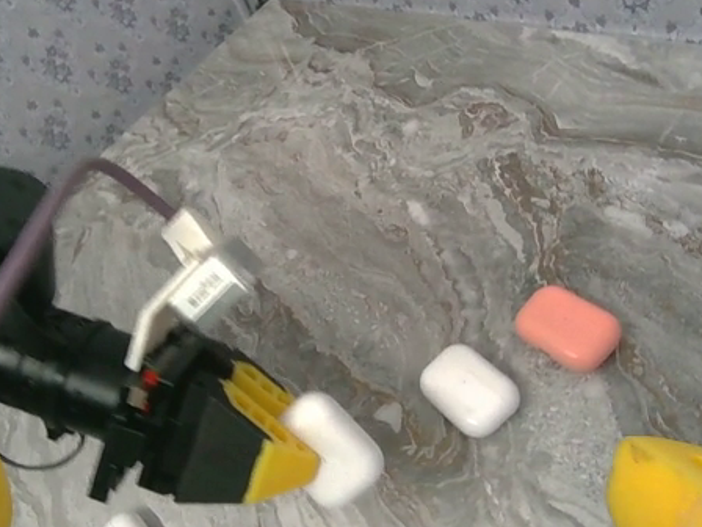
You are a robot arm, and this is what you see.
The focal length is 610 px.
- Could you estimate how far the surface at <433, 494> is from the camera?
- About 377 millimetres.
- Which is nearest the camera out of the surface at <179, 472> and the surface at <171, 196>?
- I'd say the surface at <179, 472>.
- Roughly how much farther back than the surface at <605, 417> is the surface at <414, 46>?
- I'd say 292 millimetres.
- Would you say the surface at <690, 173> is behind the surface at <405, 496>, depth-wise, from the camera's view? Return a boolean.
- True
